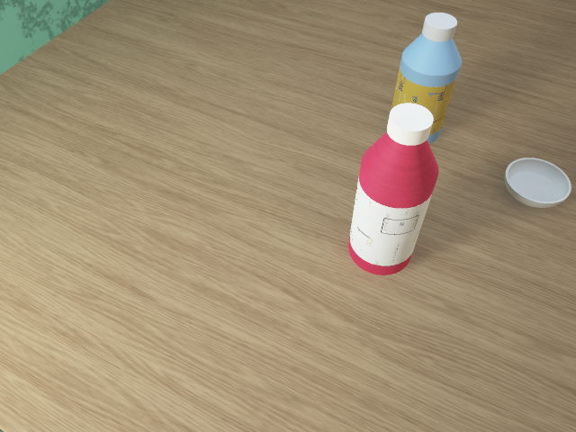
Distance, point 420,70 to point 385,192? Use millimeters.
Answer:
about 182 mm
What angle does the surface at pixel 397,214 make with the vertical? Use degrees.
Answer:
about 0 deg
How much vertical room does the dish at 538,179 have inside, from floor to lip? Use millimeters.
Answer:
about 13 mm
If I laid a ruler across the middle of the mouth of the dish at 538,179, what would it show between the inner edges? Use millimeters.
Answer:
about 58 mm
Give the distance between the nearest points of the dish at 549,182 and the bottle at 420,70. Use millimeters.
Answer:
about 83 mm
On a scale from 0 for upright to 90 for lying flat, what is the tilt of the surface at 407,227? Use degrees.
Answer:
about 0 deg
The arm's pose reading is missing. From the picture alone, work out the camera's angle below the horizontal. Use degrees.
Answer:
about 51 deg
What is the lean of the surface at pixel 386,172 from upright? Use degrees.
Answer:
about 28 deg
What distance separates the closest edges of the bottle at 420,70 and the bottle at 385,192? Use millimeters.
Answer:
about 120 mm
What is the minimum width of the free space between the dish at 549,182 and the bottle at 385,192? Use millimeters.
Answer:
about 119 mm
